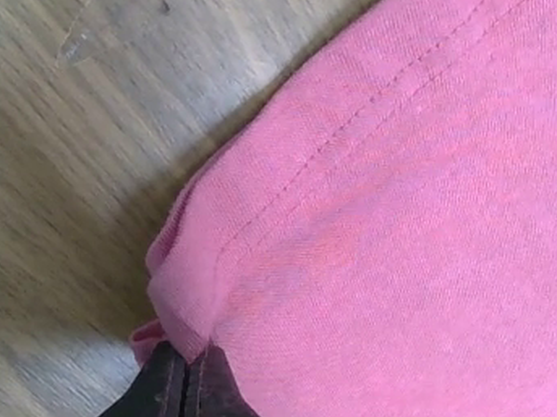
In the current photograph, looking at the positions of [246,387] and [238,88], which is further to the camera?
[246,387]

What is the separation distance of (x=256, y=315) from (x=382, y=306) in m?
0.035

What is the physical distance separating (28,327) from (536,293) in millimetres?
136

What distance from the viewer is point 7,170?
0.123 metres

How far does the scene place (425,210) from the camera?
0.159 meters

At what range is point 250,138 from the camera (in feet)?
0.448

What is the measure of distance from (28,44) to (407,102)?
0.263ft

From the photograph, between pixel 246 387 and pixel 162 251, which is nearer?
pixel 162 251

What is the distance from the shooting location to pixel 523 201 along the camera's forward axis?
6.64 inches

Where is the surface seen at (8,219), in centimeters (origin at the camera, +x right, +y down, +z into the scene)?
(-5.5, 0.2, 12.6)

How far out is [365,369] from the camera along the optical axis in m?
0.172

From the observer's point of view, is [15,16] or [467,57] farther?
[467,57]

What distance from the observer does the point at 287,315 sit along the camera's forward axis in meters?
0.157

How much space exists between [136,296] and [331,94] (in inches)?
2.44

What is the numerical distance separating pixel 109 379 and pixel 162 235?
0.041 metres

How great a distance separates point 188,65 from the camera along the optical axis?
0.421ft

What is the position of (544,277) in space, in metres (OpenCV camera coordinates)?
(0.073, 0.019, 0.181)

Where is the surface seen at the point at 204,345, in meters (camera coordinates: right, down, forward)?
(-0.017, 0.031, 0.141)

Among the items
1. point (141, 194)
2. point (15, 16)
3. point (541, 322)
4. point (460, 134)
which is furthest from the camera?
point (541, 322)

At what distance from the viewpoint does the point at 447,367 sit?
0.182 meters

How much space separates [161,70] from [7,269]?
53 millimetres

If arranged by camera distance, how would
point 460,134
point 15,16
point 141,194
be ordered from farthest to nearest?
point 460,134, point 141,194, point 15,16

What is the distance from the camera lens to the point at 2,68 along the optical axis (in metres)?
0.116
